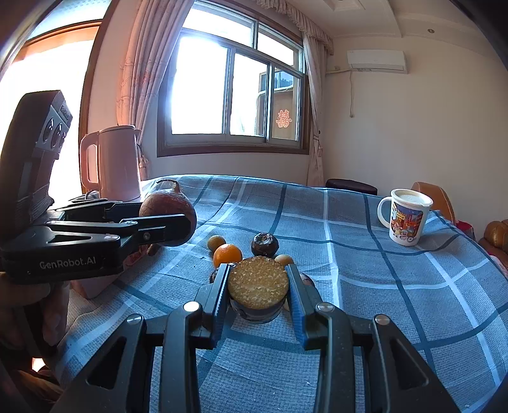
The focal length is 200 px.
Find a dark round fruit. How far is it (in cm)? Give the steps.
Position in the image: (265, 243)
Edge pixels: (251, 242), (278, 246)
Apparent span = √((278 − 251)² + (246 − 242)²) = 27 px
Real span ≈ 3.9 cm
Depth = focal length × real span / apparent span = 200 × 3.9 / 27 = 28.9 cm
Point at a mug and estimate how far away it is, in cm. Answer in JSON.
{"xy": [406, 216], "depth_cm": 29.1}
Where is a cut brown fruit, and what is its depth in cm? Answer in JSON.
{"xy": [258, 282], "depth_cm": 10.4}
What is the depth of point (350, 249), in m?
0.298
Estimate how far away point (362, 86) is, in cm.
179.9
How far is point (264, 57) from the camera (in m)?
1.479
